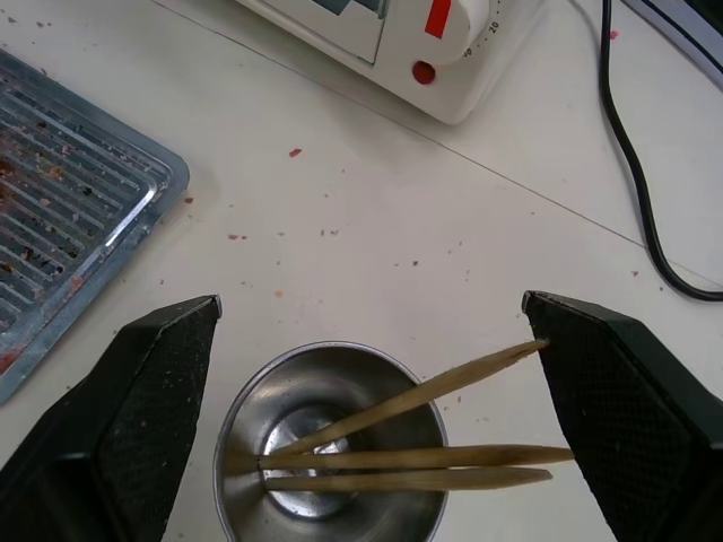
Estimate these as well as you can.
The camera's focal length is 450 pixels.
straight-line distance the uppermost wooden skewer near (434,390) to the surface at (349,323) (inches):
3.5
straight-line distance the surface at (122,346) to the surface at (375,24) (inches):
8.4
straight-line distance the surface at (316,143) to the surface at (276,159) (inches):
1.1
straight-line distance the surface at (647,468) to the surface at (636,235) (inches):
9.8
